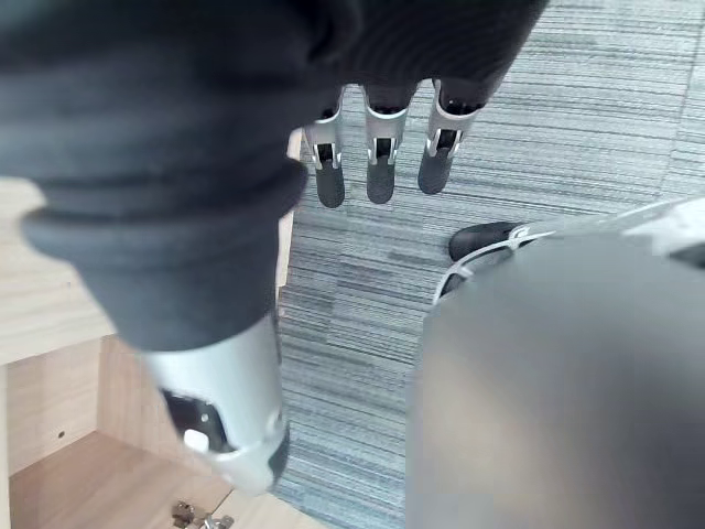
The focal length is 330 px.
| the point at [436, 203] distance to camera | 0.585 m |
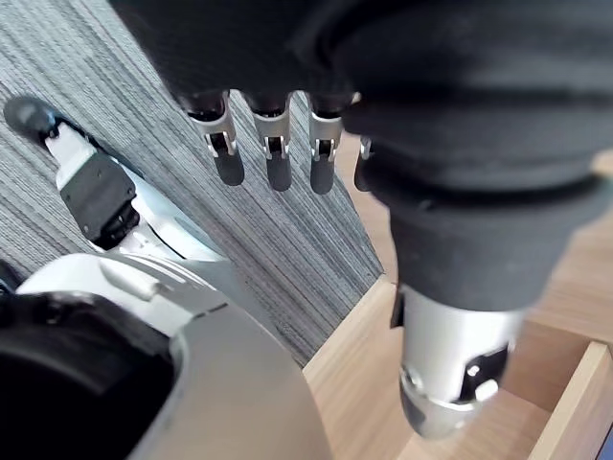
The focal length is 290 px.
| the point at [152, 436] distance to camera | 0.067 m |
